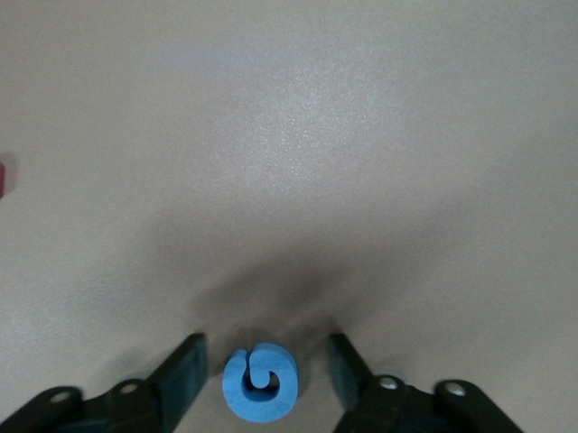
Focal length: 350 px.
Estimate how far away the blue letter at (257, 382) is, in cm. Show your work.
Real span: about 3.1 cm
Edge pixels: (222, 382), (298, 382)
Span in pixels = 298 - 222 = 76 px
Depth = focal length * real span / span in pixels = 350 * 3.1 / 76 = 14.3 cm
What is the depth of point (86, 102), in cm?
14.3
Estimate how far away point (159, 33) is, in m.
0.14
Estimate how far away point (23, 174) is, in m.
0.14
